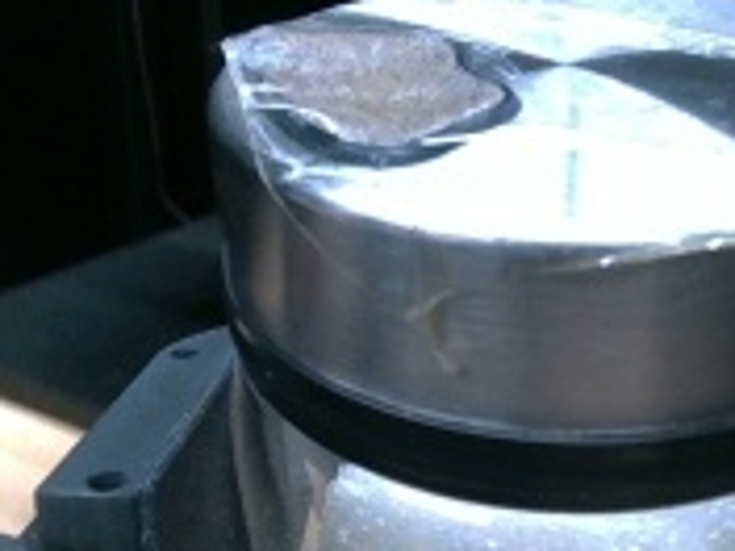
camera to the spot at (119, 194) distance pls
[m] 1.564 m.
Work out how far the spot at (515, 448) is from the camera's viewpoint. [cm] 5.6 cm.
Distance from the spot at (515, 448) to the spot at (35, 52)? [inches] 58.0 in.
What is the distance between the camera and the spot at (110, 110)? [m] 1.521 m.
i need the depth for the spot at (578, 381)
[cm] 5.3 cm.
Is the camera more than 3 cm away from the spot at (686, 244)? Yes.
